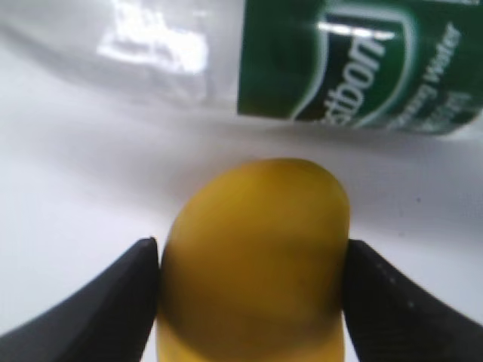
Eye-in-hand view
quick one: wrist camera frame, up or down for the fingers to point at the bottle
Answer:
Looks like up.
left or right of the gripper, the bottle?
Answer:
Going by the photo, right.
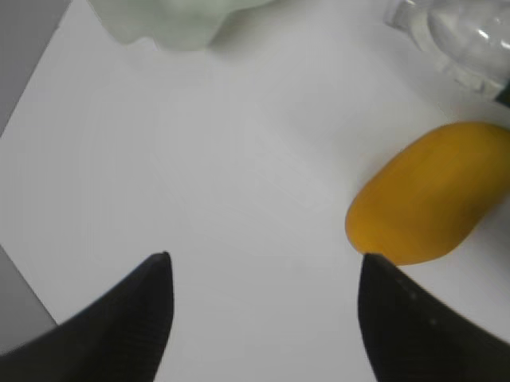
quick one: wrist camera frame, up or down for the fingers to point at the bottle seen at (463, 33)
Answer:
Looks like up.
left or right of the gripper, the mango?
Answer:
Going by the photo, right.
